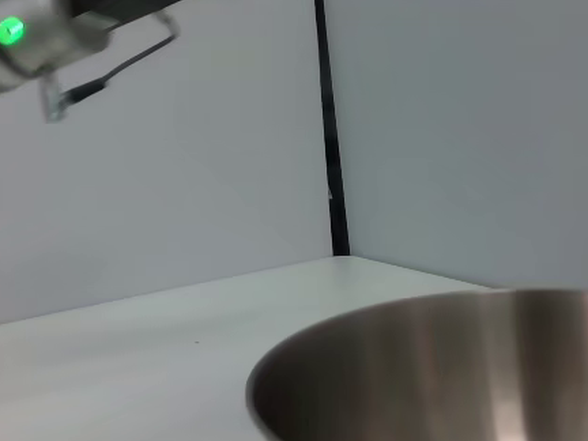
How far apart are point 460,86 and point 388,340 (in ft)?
1.362

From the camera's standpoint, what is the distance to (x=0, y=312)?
809 mm

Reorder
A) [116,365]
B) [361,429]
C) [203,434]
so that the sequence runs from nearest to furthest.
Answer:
1. [361,429]
2. [203,434]
3. [116,365]

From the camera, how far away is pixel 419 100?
2.697 feet

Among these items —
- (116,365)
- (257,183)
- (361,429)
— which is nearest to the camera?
(361,429)

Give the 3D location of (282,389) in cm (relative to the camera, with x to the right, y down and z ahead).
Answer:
(-0.5, 7.1, 34.8)

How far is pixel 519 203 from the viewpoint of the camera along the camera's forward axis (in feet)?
2.406

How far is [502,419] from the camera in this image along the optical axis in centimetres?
40.4

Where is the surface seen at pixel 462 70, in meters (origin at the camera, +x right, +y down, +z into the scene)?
(0.154, -0.139, 0.762)

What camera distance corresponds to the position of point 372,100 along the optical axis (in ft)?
2.926

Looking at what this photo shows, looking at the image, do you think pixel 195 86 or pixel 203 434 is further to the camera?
pixel 195 86

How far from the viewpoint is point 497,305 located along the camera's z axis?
422 millimetres

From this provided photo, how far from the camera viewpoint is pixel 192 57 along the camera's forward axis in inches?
34.03

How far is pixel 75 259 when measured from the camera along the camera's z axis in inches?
32.89

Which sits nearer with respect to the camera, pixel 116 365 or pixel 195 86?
pixel 116 365

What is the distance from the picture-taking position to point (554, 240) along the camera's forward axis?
2.321ft

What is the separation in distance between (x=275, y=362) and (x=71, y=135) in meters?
0.527

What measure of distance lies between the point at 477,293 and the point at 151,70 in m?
0.519

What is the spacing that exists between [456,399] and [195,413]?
202 mm

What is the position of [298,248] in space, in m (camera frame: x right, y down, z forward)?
(0.006, 0.033, 0.969)

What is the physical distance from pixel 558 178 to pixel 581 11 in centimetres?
13.6

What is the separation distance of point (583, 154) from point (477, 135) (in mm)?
119

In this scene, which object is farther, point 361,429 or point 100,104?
point 100,104
